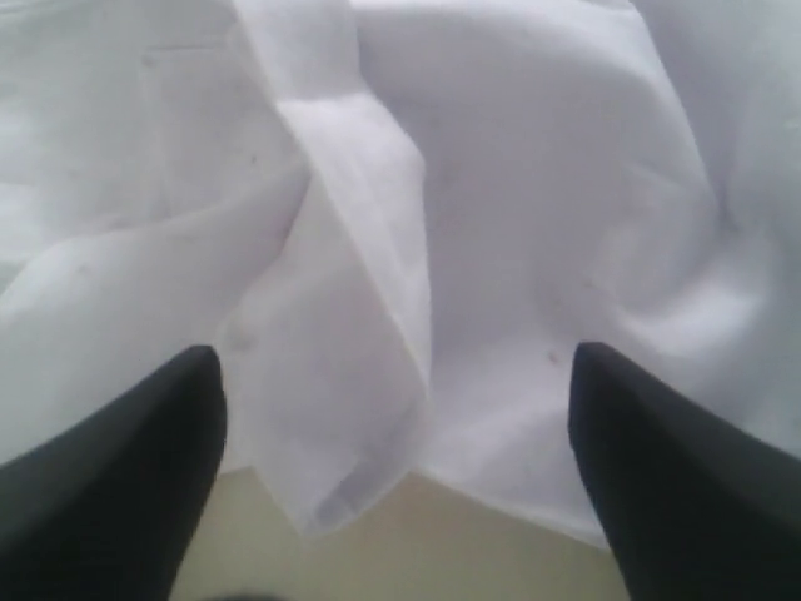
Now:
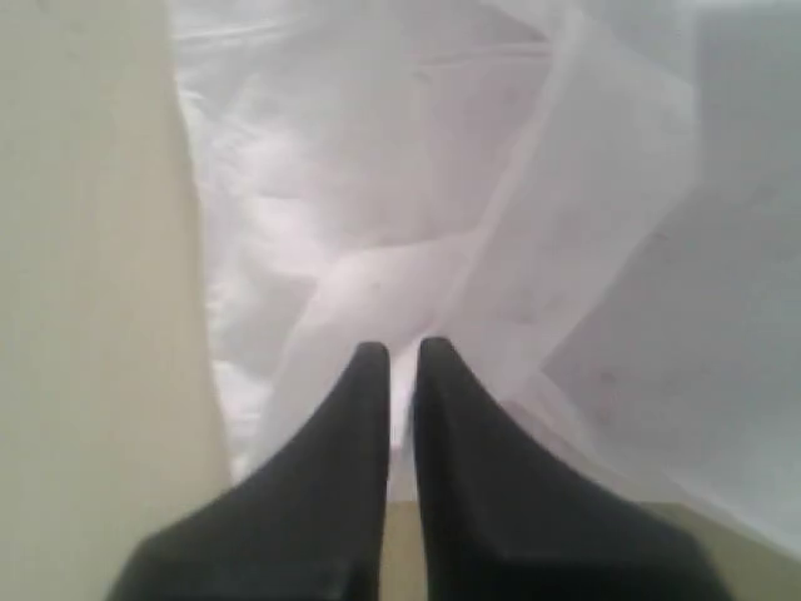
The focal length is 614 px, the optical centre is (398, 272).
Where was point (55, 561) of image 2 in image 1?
out of view
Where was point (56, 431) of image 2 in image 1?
out of view
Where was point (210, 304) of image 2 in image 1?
out of view
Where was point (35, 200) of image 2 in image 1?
out of view
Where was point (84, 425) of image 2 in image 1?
out of view
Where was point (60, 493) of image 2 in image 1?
out of view
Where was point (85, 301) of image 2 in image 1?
out of view
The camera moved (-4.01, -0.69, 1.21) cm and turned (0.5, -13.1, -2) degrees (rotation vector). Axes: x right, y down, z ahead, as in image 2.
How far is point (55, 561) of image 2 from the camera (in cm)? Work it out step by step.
Same point in image 1: out of view, so can't triangulate
Estimated depth ~ 22.4 cm
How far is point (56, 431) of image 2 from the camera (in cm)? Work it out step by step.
Same point in image 1: out of view, so can't triangulate
Estimated depth ~ 23.5 cm
